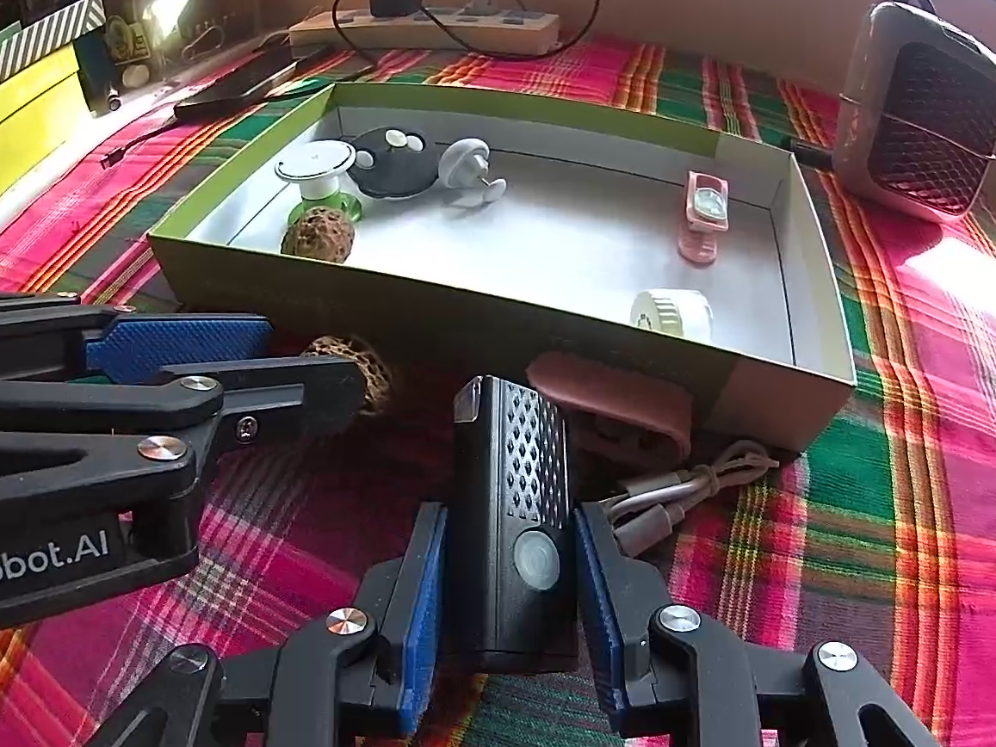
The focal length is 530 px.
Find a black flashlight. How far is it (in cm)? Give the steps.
Pixel: (515, 498)
Endpoints: (447, 524), (570, 524)
Span in the image = 570 − 447 = 123 px
Real span ≈ 2.7 cm
Distance = focal length × real span / span in the image = 530 × 2.7 / 123 = 11.6 cm
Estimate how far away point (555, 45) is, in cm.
39.9
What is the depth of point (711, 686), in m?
0.062
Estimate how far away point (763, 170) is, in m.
0.218
